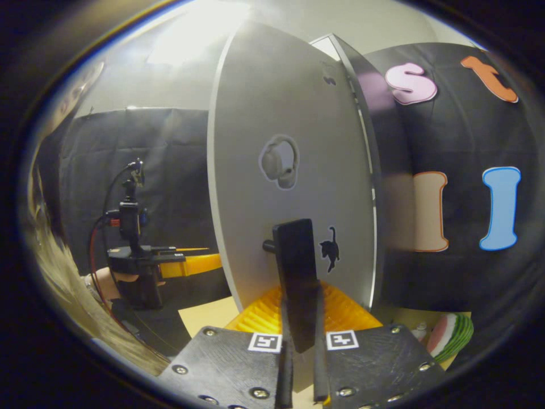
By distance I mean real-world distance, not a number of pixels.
Measure the straight-line distance from pixel (374, 305) to pixel (406, 140). Tell me briefly.
About 0.482 m apart.

Is pixel (181, 199) at a shallower depth than pixel (267, 137)? Return a boolean.
False

Any idea how far pixel (329, 108) is from pixel (181, 199)? Tell me briefly.
Just about 0.879 m.

Depth reading at pixel (406, 140)? Tell me briefly.
Depth: 0.381 m.

Is pixel (178, 185) more than 2 m from where the picture was taken? Return a boolean.
False

